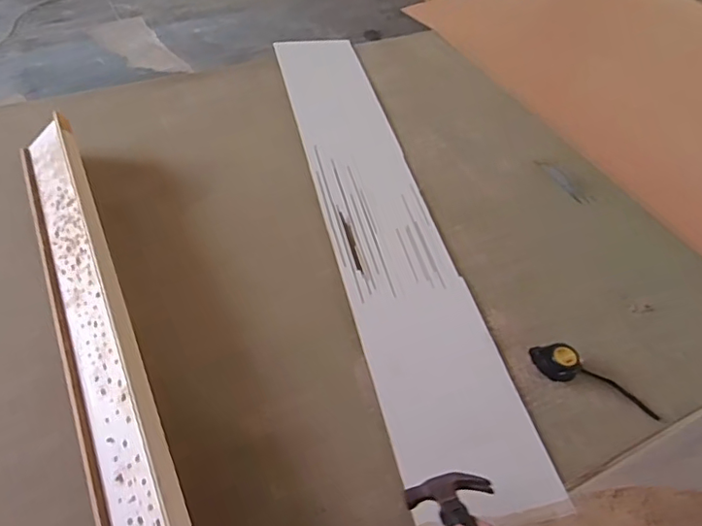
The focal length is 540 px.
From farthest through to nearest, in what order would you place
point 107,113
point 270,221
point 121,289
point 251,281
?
point 107,113, point 270,221, point 251,281, point 121,289

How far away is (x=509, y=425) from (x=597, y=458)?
0.127 meters

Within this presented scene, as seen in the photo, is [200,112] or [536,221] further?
[200,112]

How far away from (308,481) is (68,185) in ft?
2.162

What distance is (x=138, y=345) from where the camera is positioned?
0.751 m

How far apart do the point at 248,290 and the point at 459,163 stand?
21.81 inches

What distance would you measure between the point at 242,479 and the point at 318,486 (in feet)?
0.332

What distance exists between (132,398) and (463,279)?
22.75 inches

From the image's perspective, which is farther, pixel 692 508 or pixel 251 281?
pixel 692 508

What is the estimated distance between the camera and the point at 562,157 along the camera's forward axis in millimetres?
1182

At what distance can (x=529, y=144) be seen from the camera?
1204mm

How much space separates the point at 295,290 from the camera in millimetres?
914

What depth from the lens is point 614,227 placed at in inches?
40.53

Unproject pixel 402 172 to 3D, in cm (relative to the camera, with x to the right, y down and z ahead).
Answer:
(10.8, -19.0, 115.3)

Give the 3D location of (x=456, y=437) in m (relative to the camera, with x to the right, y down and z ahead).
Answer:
(0.150, 0.248, 0.769)

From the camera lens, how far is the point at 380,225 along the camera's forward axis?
3.409 ft

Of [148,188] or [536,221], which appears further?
[536,221]

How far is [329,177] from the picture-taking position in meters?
1.121

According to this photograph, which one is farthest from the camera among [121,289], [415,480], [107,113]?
[107,113]

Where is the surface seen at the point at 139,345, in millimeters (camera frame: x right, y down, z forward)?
(-299, 116, 759)

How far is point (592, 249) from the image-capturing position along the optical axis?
39.58 inches

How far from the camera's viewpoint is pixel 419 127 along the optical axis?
49.38 inches

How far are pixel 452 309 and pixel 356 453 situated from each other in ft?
0.996
